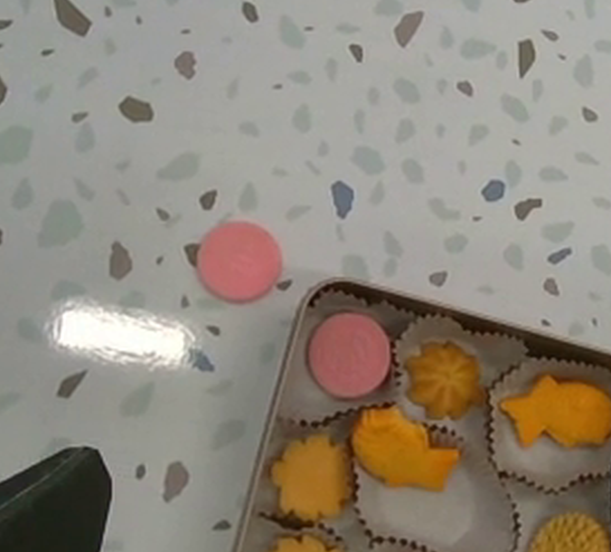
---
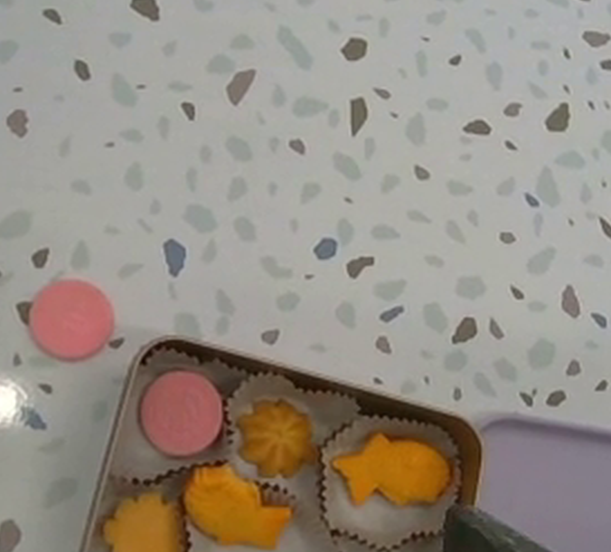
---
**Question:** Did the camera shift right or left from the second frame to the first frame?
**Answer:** left

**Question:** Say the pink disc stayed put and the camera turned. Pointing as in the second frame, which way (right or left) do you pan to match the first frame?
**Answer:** left

